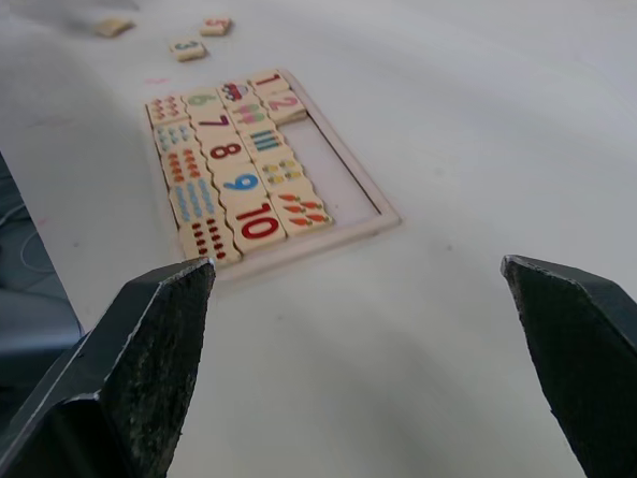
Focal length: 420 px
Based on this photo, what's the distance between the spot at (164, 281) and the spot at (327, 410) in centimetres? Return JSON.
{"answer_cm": 12.0}
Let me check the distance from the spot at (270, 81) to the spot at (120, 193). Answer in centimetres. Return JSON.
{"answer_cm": 15.5}
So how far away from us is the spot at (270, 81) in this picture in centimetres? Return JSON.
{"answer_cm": 34.6}
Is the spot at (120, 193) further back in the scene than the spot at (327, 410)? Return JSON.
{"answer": true}
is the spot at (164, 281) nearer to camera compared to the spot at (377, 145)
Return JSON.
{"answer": true}
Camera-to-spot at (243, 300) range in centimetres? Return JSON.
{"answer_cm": 21.1}
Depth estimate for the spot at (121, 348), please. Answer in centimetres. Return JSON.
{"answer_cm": 6.0}
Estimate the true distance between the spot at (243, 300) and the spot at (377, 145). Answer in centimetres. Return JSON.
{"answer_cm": 14.6}
